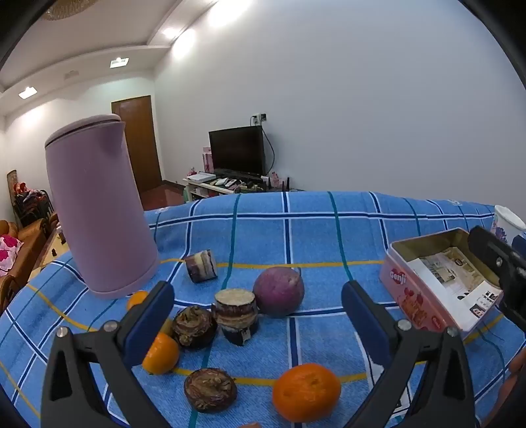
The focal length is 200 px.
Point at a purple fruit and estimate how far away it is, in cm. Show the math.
Location: (278, 290)
Endpoints: (256, 298), (303, 284)
Span in pixels = √((303 − 256)² + (298 − 284)²) = 49 px
Physical span ≈ 4.6 cm
Distance = focal length × physical span / span in pixels = 200 × 4.6 / 49 = 18.8 cm
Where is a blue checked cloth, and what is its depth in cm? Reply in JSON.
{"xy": [251, 233], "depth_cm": 29.4}
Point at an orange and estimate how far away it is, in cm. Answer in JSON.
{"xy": [161, 359], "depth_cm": 12.6}
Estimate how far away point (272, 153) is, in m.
1.704
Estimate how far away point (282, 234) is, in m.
0.291
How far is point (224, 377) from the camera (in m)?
0.117
